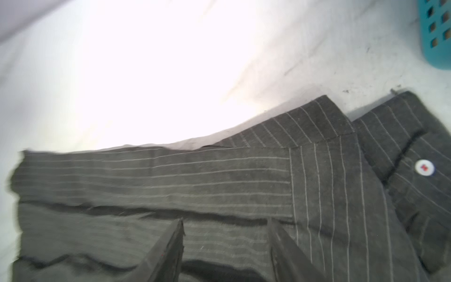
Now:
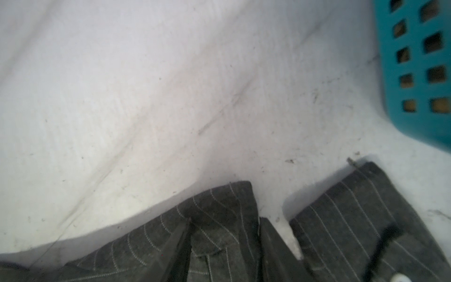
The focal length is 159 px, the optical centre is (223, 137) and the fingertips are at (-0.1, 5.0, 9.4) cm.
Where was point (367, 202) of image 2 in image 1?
[402, 115]
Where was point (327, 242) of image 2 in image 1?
[369, 139]
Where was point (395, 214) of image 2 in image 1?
[423, 122]
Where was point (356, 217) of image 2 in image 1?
[392, 124]
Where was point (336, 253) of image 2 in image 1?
[375, 145]
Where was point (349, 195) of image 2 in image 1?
[388, 110]
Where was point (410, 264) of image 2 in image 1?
[433, 154]
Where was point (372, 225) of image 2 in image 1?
[404, 129]
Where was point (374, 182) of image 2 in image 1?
[407, 101]
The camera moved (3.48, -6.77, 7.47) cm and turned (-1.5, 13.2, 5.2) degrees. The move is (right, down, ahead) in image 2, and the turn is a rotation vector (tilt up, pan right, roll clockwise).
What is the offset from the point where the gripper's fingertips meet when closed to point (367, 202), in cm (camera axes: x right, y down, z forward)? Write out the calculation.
In image 1: (402, 115)
Lens distortion: small
Corrected for the turn = (402, 115) rotated by (1.5, -13.2, -5.2) degrees = (333, 104)
Parallax in y = 104 - 202 = -98 px
Pixels from centre = 104 - 137 = -33 px
Depth = (focal length * move down - pixels from centre * move ahead) / parallax = (159 * (-6.77) - (-33) * 7.47) / (-98) = (-1076.43 - (-246.51)) / (-98) = -829.92 / (-98) = 8.5 cm
Right of the camera: about 7.8 cm
Down from the camera: about 3.3 cm
Offset = (right, down, depth) - fingertips = (7.8, 3.3, 8.5) - (-0.1, 5.0, 9.4) = (7.9, -1.7, -0.9) cm
If I closed now, would that point be between the fingertips? no
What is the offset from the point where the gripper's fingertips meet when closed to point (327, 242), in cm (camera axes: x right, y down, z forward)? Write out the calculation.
In image 1: (369, 139)
Lens distortion: small
Corrected for the turn = (369, 139) rotated by (1.5, -13.2, -5.2) degrees = (312, 125)
Parallax in y = 125 - 242 = -117 px
Pixels from centre = 125 - 137 = -12 px
Depth = (focal length * move down - pixels from centre * move ahead) / parallax = (159 * (-6.77) - (-12) * 7.47) / (-117) = (-1076.43 - (-89.64)) / (-117) = -986.79 / (-117) = 8.4 cm
Right of the camera: about 5.6 cm
Down from the camera: about 5.3 cm
Offset = (right, down, depth) - fingertips = (5.6, 5.3, 8.4) - (-0.1, 5.0, 9.4) = (5.7, 0.3, -1.0) cm
If I closed now, would that point be between the fingertips? no
